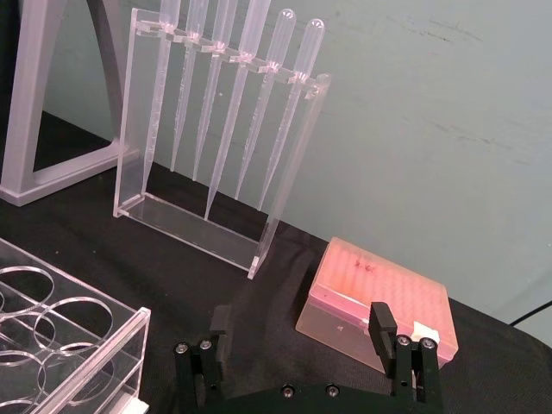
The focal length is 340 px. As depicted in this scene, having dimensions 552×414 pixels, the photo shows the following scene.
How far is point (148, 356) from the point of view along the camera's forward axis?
0.774 feet

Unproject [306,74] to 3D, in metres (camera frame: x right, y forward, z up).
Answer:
(0.024, 0.255, 0.100)

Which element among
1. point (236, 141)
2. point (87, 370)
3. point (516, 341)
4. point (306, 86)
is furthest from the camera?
point (236, 141)

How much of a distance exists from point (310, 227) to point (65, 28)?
28.21 inches

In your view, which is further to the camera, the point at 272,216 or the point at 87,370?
the point at 272,216

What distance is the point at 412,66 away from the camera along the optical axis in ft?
1.905

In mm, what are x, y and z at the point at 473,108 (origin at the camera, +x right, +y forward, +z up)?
(340, 579, 171)

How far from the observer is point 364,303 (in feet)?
0.861

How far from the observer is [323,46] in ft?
2.002

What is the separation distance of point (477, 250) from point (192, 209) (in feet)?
1.937

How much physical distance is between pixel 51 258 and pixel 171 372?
14.1 cm

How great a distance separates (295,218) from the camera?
78.2cm

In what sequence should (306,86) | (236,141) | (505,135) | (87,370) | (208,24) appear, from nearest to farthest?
(87,370)
(306,86)
(505,135)
(208,24)
(236,141)

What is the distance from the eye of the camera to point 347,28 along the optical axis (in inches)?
23.12

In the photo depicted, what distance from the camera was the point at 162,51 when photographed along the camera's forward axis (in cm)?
27.5

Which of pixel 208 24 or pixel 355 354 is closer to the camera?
pixel 355 354

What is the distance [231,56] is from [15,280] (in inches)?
9.13

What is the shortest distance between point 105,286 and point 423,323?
0.252 m

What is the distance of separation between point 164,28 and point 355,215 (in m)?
0.559

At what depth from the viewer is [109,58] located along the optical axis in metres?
0.354

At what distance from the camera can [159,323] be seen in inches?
10.25

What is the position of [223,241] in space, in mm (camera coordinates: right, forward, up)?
(-53, 354, -36)

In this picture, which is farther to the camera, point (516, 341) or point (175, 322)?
point (516, 341)
